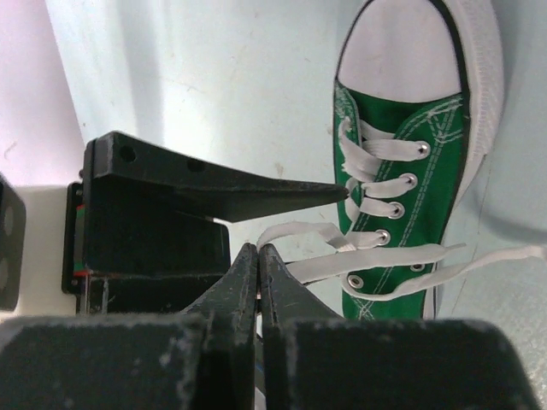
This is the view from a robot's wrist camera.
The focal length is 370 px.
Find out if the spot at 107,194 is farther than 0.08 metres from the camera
yep
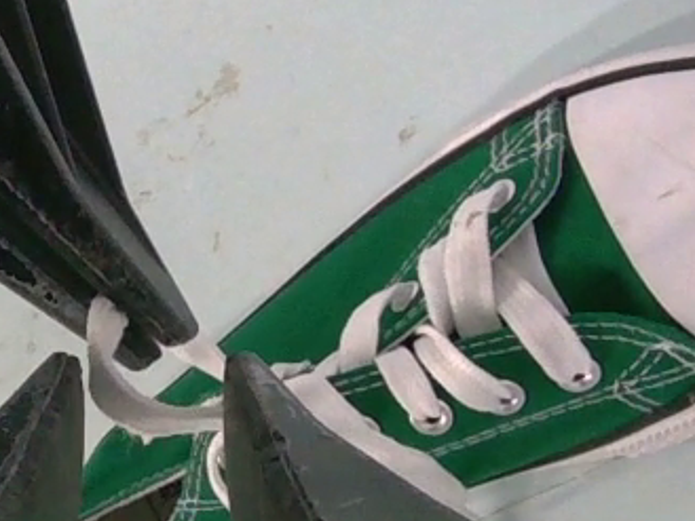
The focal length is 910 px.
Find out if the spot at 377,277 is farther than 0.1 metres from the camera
yep
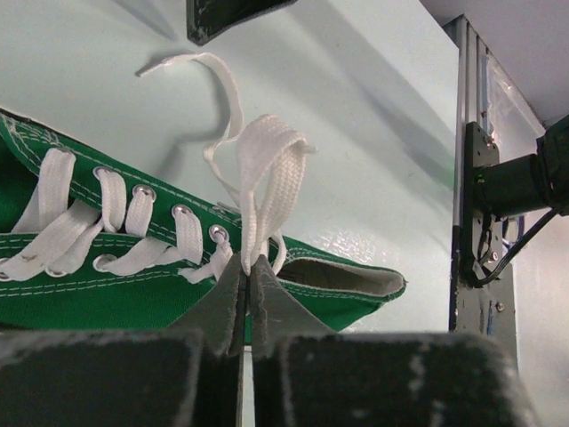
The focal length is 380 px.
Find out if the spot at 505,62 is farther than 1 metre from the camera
nope
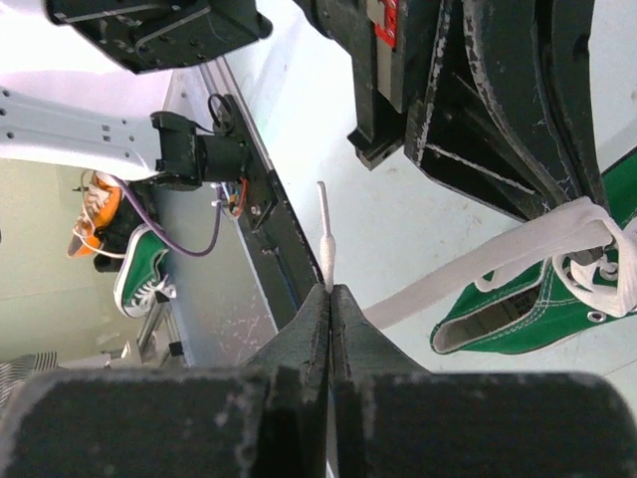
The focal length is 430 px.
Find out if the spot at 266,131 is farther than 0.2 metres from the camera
yep
